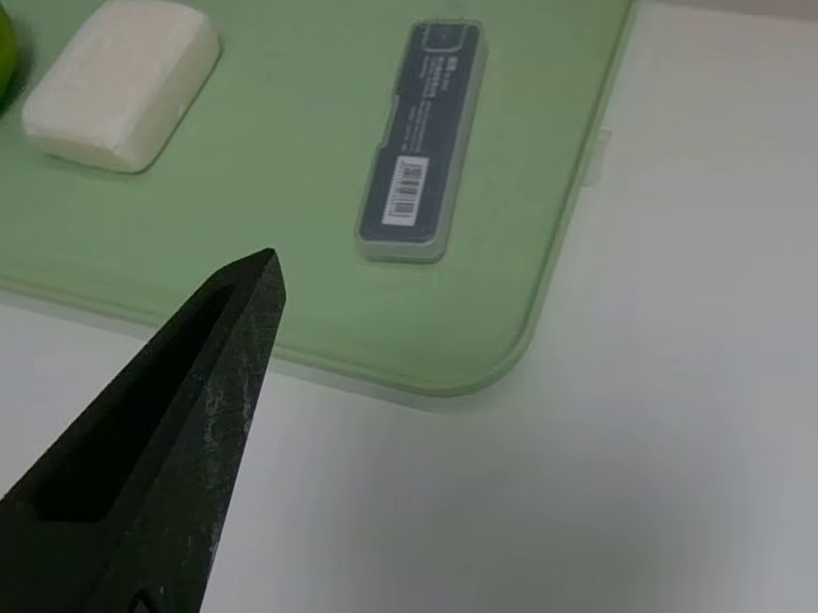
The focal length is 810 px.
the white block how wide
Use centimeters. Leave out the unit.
6.3
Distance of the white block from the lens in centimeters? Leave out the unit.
36.0
